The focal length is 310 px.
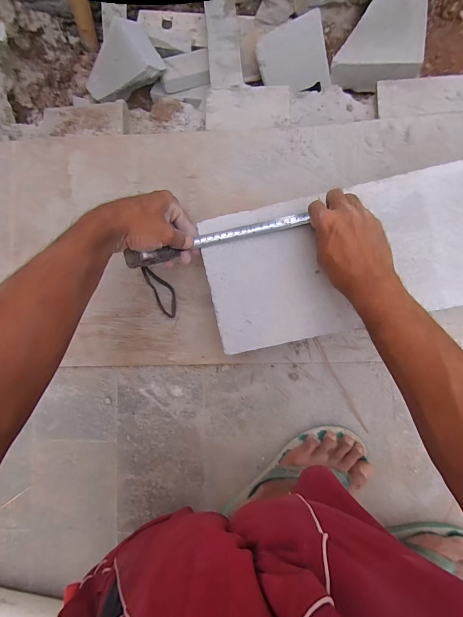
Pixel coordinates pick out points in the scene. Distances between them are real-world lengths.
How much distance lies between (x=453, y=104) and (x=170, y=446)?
713mm

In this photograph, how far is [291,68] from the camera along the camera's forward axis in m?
0.685

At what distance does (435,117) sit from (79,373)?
27.99 inches

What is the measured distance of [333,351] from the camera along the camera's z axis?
499 millimetres

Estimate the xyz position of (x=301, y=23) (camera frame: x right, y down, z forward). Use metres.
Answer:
(0.141, -0.576, 0.635)

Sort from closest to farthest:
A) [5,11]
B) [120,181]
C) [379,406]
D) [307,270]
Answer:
1. [307,270]
2. [379,406]
3. [120,181]
4. [5,11]

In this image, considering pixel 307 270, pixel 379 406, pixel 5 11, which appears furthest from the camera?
pixel 5 11

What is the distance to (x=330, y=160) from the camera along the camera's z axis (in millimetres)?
508

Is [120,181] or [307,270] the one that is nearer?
[307,270]

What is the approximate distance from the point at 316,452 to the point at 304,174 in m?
0.437

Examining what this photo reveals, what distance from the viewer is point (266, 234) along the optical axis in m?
0.434

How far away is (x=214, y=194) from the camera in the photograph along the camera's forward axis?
52.5 centimetres

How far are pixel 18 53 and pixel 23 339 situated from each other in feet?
2.699

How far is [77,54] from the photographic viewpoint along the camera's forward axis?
2.675 ft

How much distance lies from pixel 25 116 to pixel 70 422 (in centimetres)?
69.8

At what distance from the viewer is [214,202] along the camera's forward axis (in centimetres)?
52.5

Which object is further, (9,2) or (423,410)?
(9,2)

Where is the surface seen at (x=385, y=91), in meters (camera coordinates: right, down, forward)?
(0.254, -0.356, 0.516)

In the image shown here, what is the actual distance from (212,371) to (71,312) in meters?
0.268

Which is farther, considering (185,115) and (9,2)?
(9,2)

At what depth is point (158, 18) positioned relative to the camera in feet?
2.578

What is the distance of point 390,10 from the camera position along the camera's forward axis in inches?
26.16

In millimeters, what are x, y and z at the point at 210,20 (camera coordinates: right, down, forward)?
(-49, -653, 712)
